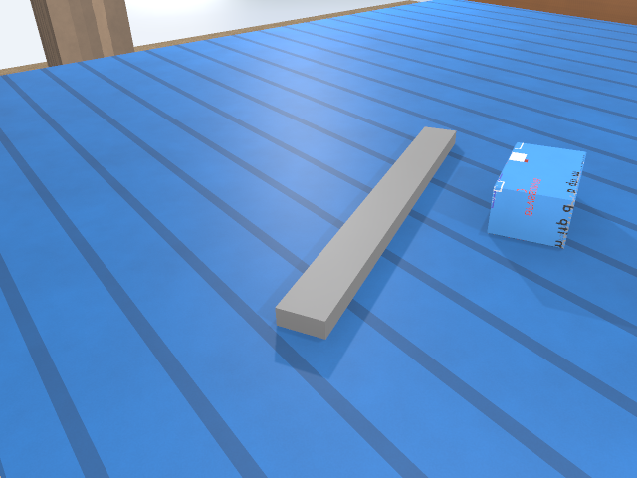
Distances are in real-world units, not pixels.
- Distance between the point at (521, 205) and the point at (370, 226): 9.5 cm
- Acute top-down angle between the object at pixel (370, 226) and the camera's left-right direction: 65°
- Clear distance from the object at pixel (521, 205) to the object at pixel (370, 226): 5.6 cm
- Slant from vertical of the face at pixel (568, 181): 90°
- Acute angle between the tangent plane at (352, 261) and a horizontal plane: 0°
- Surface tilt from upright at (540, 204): 0°
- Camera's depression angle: 32°
